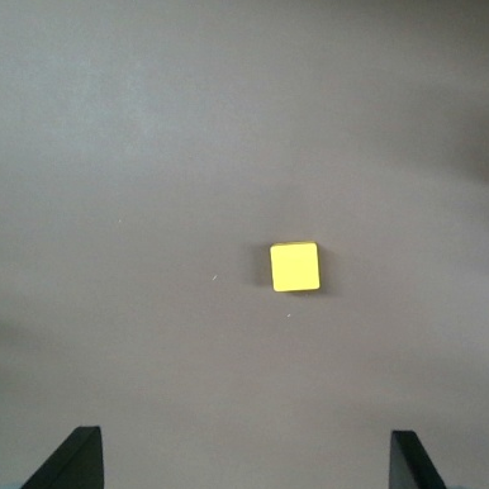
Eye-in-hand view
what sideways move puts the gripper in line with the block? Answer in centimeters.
2.6 centimeters to the right
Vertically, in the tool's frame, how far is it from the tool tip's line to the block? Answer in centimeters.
1.5 centimeters up
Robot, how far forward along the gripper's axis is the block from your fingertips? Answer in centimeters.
Approx. 36.7 centimeters
